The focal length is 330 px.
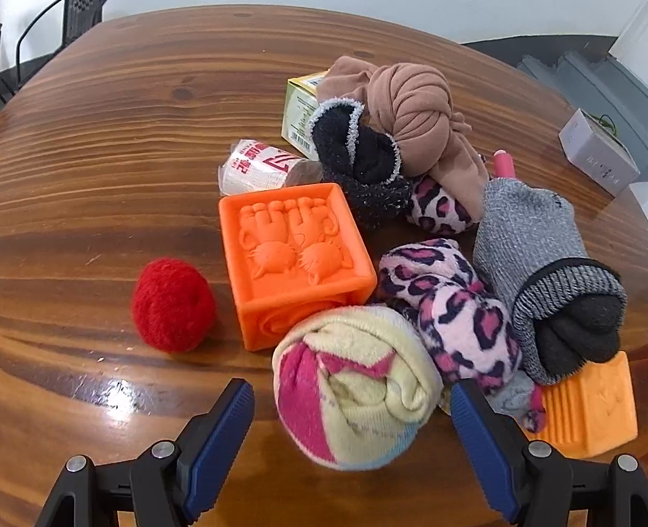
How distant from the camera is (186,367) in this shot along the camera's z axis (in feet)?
0.466

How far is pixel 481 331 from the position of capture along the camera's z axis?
109 millimetres

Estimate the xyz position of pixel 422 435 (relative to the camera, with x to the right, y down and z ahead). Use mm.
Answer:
(48, 84, 140)

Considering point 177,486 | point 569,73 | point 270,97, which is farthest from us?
point 569,73

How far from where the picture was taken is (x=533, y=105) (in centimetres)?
40.6

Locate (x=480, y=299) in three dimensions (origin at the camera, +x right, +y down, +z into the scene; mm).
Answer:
(61, 13, 117)

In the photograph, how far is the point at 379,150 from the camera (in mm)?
162

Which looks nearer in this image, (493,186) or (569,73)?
(493,186)

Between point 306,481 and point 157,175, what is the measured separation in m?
0.206

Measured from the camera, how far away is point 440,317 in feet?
0.382

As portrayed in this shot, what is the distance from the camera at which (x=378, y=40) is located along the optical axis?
0.394m

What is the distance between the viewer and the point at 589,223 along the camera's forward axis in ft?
0.875

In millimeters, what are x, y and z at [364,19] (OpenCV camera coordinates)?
(58, -426, 450)

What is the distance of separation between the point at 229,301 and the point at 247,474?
0.086m

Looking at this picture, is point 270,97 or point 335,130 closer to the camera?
point 335,130

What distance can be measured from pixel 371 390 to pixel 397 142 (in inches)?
4.93

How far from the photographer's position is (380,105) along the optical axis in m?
0.162

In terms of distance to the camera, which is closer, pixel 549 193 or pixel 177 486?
pixel 177 486

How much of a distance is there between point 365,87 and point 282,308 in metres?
0.138

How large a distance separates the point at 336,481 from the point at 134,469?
9.6cm

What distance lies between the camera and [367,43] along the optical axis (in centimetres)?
37.8

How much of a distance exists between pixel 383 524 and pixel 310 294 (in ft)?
0.370

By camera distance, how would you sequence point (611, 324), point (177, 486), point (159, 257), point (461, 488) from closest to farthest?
point (177, 486) → point (611, 324) → point (461, 488) → point (159, 257)
